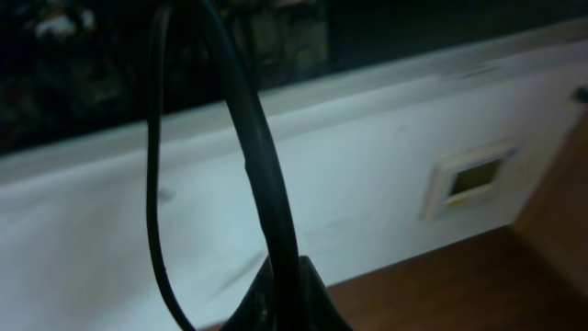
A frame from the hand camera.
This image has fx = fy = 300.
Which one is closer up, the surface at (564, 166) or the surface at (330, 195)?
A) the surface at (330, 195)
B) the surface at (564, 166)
A
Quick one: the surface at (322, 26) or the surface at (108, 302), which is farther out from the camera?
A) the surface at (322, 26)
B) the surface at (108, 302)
B
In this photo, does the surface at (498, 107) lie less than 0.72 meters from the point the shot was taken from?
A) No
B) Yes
B
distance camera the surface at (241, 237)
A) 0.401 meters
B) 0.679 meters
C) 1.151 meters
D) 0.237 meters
A
